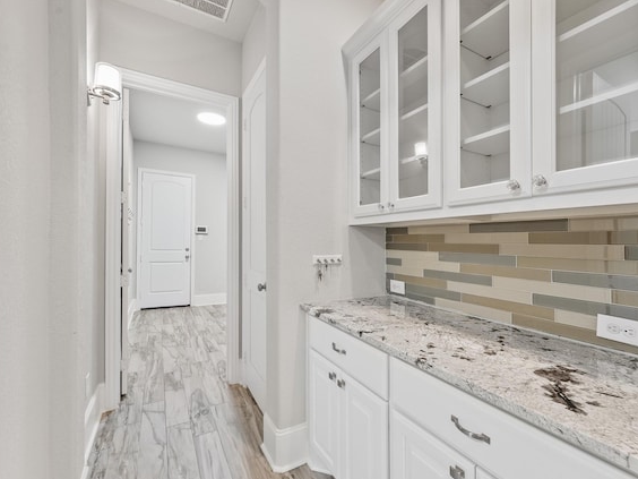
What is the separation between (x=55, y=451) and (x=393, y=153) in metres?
1.87

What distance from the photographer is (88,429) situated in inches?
71.1

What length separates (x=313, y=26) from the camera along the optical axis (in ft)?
5.67

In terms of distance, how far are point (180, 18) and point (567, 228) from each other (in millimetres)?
2889

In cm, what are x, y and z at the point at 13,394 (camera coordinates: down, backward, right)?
(40, -79, -79)

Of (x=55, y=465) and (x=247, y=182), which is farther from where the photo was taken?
(x=247, y=182)

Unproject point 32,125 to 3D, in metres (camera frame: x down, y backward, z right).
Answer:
(-0.35, -0.95, -0.88)

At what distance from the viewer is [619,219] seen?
1027 mm

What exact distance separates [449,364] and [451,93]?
102 centimetres

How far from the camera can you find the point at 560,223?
1.17 metres

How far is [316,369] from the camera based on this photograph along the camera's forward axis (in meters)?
1.57

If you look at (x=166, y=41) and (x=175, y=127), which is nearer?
(x=166, y=41)

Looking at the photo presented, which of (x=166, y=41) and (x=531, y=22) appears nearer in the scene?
(x=531, y=22)

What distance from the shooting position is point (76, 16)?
3.80 ft

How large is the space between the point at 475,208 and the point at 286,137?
1.00 m

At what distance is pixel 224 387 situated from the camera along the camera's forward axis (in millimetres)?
2530

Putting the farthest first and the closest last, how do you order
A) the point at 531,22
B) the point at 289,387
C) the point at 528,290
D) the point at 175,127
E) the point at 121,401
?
the point at 175,127 > the point at 121,401 > the point at 289,387 > the point at 528,290 > the point at 531,22

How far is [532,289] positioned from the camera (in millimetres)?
1260

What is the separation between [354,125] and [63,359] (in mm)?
1732

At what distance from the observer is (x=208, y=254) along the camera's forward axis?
5.72 m

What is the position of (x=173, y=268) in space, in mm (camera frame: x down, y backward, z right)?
(512, -5349, -2531)

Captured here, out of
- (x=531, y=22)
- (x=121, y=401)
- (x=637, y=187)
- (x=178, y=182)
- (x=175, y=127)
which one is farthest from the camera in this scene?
(x=178, y=182)

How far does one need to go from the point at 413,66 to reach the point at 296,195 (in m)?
0.84
